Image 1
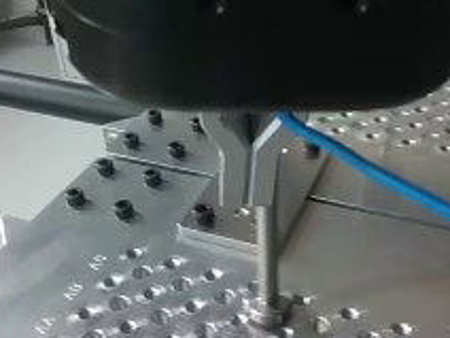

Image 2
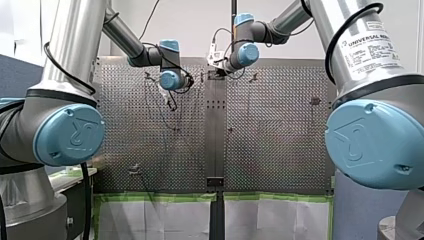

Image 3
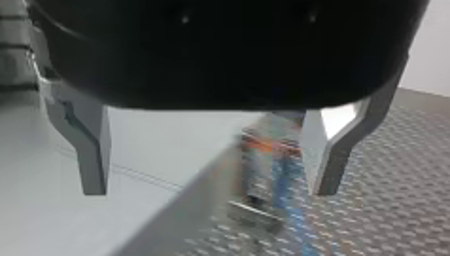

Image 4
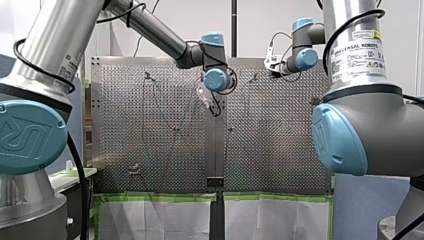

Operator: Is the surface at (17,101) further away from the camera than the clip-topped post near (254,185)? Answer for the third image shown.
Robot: yes
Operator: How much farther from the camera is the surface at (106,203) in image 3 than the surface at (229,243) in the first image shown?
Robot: 138.0 centimetres
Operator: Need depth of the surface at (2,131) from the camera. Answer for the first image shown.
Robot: 178.7 centimetres
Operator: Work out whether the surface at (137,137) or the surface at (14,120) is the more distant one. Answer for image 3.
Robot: the surface at (14,120)
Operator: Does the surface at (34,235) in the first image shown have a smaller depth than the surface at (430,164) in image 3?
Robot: yes
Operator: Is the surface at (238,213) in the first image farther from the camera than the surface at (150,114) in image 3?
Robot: no
